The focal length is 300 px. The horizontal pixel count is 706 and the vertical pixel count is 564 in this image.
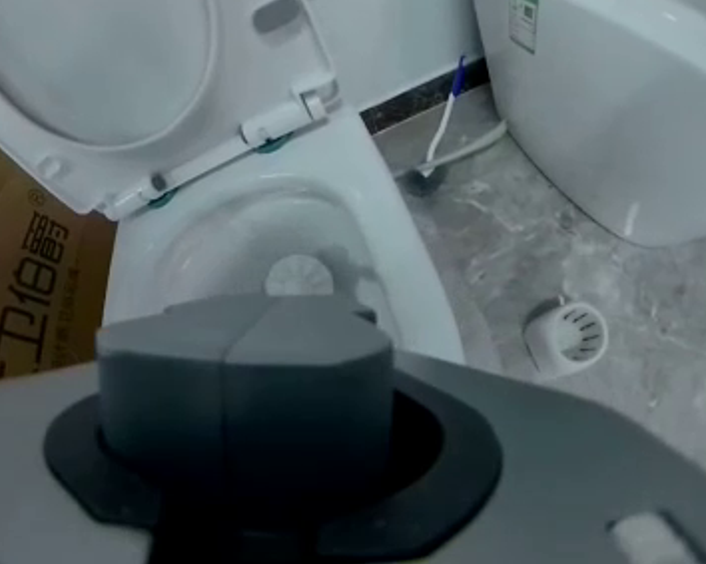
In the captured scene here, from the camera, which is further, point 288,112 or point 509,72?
point 509,72

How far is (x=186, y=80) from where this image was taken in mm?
198

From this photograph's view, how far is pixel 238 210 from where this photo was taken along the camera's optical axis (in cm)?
33.5

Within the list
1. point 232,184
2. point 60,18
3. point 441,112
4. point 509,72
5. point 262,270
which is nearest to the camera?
point 60,18

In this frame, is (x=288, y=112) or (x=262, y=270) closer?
(x=288, y=112)

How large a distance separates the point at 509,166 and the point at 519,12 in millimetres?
338

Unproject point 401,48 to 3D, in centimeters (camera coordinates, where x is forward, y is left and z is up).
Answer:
(53.5, -13.4, 48.8)

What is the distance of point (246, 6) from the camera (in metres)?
0.152

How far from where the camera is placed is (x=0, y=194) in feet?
0.831

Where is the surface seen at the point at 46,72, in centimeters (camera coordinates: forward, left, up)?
(13.4, 27.1, 17.5)

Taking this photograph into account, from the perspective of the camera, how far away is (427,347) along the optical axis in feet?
0.674

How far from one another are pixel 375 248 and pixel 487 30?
0.531m

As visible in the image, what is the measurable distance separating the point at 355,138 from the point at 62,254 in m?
0.520

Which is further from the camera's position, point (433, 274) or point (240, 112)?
point (240, 112)

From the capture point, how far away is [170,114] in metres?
0.221

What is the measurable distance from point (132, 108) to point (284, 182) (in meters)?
0.175

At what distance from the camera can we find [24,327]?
28.8 centimetres

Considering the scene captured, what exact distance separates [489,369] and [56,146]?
69.3 centimetres

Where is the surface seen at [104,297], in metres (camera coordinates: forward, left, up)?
(0.446, 0.446, -0.057)

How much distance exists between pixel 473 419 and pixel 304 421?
3.7cm

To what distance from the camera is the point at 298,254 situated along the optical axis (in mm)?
400

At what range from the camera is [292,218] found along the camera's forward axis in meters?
0.352

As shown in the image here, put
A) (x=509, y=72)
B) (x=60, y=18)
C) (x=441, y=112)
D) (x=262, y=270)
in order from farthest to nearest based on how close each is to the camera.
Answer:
(x=441, y=112) → (x=509, y=72) → (x=262, y=270) → (x=60, y=18)
